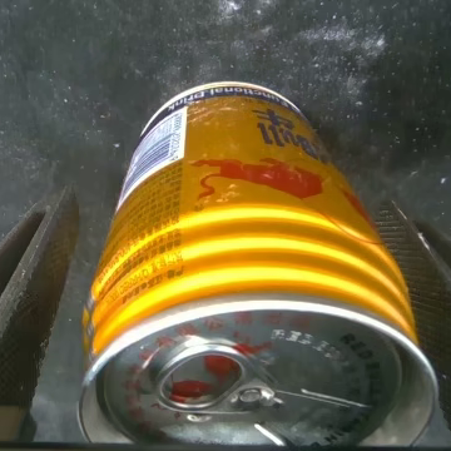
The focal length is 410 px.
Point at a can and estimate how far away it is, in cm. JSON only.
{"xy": [253, 350], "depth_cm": 6.4}
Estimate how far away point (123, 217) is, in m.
0.08
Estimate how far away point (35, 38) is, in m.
0.11
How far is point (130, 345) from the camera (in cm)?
6.3
